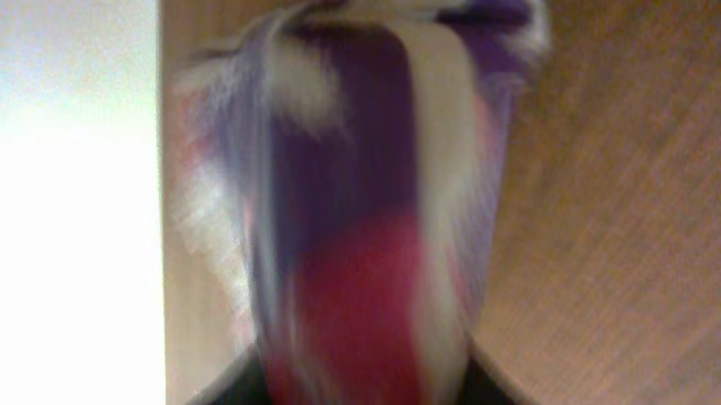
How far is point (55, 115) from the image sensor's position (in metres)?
0.302

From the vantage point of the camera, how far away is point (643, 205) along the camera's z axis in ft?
0.401

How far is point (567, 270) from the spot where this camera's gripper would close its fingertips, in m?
0.095

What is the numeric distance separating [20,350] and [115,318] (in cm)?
8.5

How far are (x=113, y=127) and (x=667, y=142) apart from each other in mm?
397

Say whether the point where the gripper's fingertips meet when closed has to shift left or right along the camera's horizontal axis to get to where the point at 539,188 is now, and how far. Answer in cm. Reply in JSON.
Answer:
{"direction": "right", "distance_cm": 7.2}

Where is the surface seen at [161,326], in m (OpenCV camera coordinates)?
(-0.267, 0.172, 0.496)

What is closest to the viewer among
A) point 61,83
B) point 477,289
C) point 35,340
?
point 477,289

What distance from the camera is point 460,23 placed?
0.146 m

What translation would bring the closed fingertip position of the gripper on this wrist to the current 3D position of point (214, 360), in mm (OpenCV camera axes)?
(-154, 138, 297)

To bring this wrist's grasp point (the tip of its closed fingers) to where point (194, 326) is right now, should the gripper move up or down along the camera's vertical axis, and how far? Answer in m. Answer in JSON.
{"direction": "down", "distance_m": 0.108}

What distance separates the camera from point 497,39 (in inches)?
5.49

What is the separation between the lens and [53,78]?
290mm

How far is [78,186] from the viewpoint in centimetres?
34.0

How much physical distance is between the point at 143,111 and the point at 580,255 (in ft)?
1.232

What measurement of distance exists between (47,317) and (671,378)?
50.6 cm

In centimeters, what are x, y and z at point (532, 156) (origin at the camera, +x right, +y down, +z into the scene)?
(6.8, -1.7, 14.2)

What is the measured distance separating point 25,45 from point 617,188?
0.383 metres

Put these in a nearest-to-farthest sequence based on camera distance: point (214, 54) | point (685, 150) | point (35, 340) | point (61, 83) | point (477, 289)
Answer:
point (685, 150)
point (477, 289)
point (214, 54)
point (61, 83)
point (35, 340)

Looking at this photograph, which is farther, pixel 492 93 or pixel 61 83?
pixel 61 83

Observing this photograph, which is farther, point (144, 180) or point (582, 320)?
point (144, 180)

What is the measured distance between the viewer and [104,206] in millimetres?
365

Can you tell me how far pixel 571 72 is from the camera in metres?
0.128

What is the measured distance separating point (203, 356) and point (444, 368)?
421 millimetres

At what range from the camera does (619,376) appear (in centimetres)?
13.7

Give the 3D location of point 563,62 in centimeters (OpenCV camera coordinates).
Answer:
(7.3, -4.9, 12.8)
